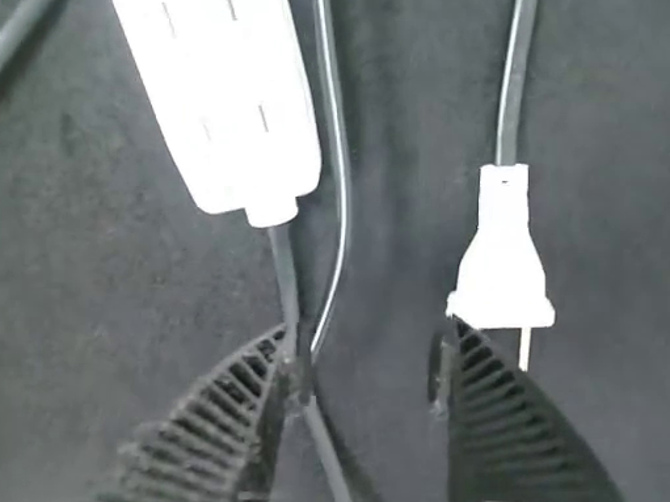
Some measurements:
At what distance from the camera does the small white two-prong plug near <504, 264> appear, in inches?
5.7
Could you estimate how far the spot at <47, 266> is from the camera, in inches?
6.2
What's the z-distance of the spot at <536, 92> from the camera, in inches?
5.3
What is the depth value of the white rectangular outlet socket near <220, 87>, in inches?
4.9
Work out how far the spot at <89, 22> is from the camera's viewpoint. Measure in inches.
5.2
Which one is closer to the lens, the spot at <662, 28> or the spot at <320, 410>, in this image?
spot at <662, 28>
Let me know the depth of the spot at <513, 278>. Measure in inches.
5.7
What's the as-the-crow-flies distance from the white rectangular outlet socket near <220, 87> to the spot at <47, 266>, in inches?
2.8
